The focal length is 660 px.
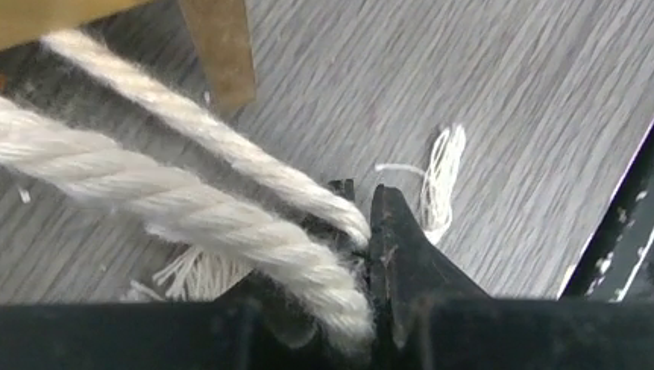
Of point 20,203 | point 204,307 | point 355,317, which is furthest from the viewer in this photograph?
point 20,203

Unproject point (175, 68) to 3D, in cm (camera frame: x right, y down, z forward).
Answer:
(-3.9, -3.0, 17.0)

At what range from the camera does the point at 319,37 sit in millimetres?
175

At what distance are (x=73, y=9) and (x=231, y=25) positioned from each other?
27 millimetres

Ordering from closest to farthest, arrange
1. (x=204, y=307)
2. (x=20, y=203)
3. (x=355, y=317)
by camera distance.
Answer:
(x=204, y=307), (x=355, y=317), (x=20, y=203)

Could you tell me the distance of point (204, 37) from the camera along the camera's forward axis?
123 millimetres

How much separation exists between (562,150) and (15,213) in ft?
0.465

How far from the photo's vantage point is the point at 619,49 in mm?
184

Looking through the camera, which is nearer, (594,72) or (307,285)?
(307,285)

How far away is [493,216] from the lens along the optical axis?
175 millimetres

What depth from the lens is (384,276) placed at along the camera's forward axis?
0.092 meters

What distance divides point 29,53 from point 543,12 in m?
0.140

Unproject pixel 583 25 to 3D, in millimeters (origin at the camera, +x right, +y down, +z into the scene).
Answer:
(75, -47, 184)

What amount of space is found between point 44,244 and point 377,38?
98mm

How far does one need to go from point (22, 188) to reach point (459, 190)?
0.359ft

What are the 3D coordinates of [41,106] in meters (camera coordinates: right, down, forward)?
(-0.070, -0.020, 0.166)

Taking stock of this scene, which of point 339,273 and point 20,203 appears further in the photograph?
point 20,203

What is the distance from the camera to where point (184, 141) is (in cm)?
16.8

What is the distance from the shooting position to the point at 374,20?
0.177m

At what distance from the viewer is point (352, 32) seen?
0.176 m

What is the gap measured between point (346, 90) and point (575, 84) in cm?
6.6

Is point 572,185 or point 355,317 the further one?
point 572,185

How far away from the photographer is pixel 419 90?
0.579 ft
